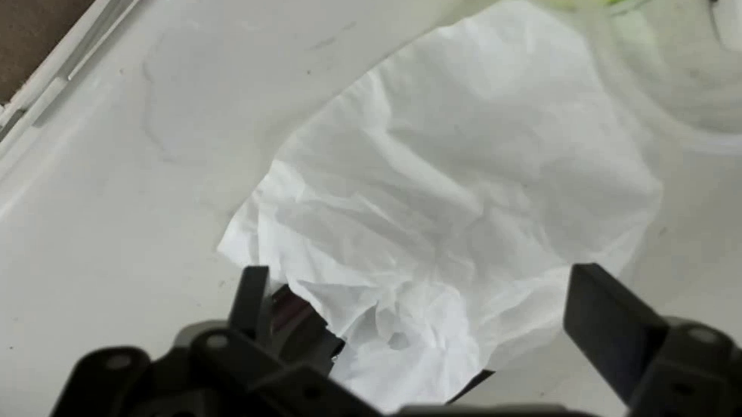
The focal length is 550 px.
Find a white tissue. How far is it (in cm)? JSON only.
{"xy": [460, 180], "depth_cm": 21.6}
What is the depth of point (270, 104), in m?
0.192
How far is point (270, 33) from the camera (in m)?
0.180
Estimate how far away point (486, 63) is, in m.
0.199
